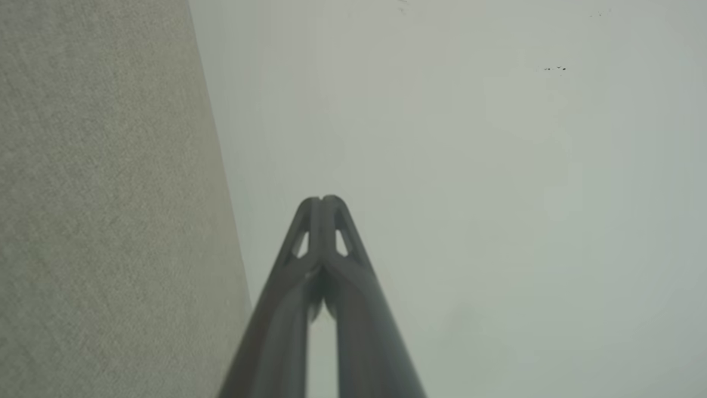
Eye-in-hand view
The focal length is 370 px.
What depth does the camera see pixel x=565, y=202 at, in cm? 77.4
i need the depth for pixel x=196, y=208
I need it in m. 0.341
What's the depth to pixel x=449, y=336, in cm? 101.9
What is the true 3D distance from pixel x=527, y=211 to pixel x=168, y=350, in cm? 71.5
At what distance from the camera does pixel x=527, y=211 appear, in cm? 78.3
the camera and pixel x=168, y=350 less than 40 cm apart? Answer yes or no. yes
